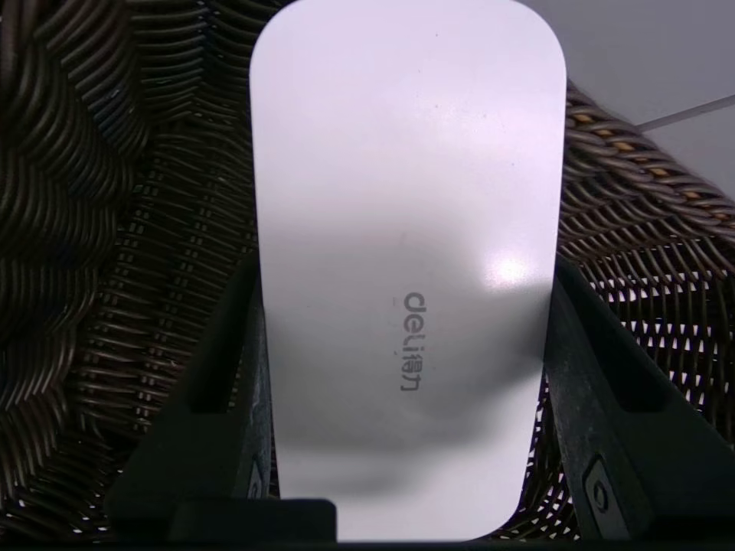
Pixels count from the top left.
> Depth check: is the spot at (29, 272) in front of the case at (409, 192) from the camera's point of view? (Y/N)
N
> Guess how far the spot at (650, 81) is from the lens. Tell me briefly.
Roughly 6.1 inches.
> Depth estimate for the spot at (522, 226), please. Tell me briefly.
Its depth is about 3.9 inches.
